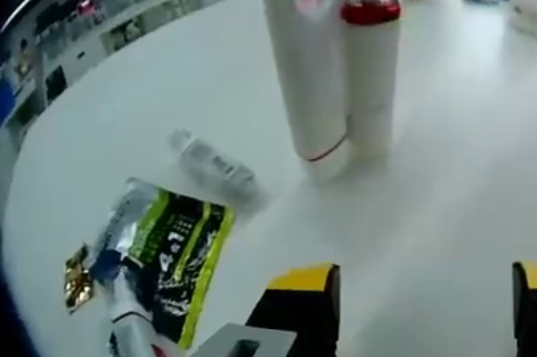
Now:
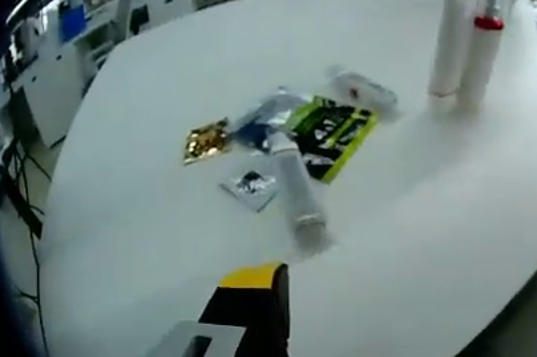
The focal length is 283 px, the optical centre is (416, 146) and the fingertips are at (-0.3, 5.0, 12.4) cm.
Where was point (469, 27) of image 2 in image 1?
[336, 28]
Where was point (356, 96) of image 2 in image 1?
[202, 182]
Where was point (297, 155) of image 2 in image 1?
[134, 325]
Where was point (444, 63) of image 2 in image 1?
[300, 109]
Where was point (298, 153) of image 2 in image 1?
[137, 316]
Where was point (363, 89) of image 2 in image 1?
[207, 171]
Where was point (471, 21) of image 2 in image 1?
[336, 18]
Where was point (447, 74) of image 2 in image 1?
[312, 127]
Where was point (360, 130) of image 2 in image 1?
[212, 244]
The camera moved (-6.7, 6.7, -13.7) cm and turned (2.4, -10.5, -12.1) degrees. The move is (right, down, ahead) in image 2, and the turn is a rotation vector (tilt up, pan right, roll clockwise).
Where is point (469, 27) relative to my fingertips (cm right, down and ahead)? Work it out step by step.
Same point in image 1: (336, 28)
Lens distortion: too large to triangulate
Estimated depth ≈ 29.7 cm
Right of the camera ≈ 6.0 cm
Down from the camera ≈ -13.5 cm
Offset = (right, down, depth) - fingertips = (6.0, -13.5, 29.7) - (-0.3, 5.0, 12.4) = (6.3, -18.5, 17.3) cm
Between the fingers? no
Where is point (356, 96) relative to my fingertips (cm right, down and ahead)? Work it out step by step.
Same point in image 1: (202, 182)
Lens distortion: too large to triangulate
Estimated depth ≈ 35.1 cm
Right of the camera ≈ -7.6 cm
Down from the camera ≈ -6.4 cm
Offset = (right, down, depth) - fingertips = (-7.6, -6.4, 35.1) - (-0.3, 5.0, 12.4) = (-7.3, -11.4, 22.7) cm
Between the fingers? no
